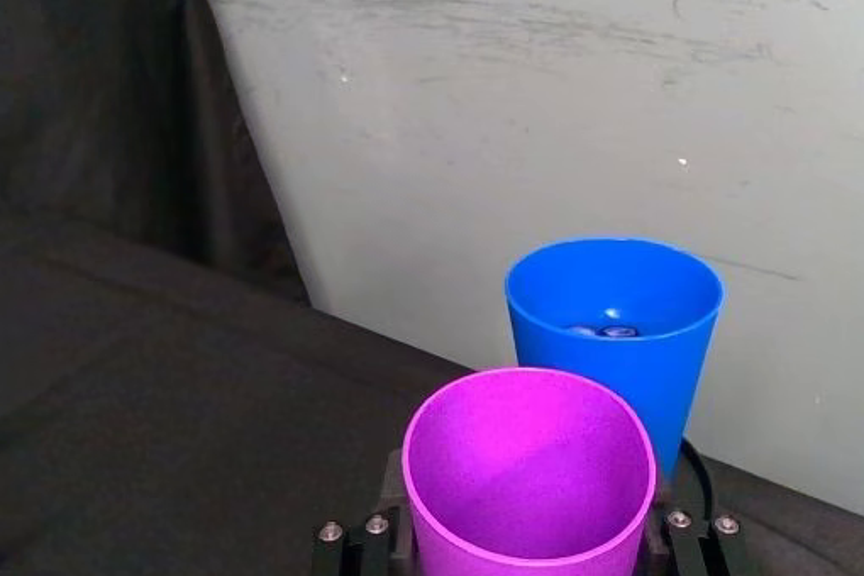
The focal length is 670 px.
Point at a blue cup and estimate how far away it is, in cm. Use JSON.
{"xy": [615, 312], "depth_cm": 24.5}
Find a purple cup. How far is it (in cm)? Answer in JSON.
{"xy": [529, 465], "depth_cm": 16.3}
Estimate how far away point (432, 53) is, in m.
0.682
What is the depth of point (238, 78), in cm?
89.7
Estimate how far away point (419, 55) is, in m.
0.693
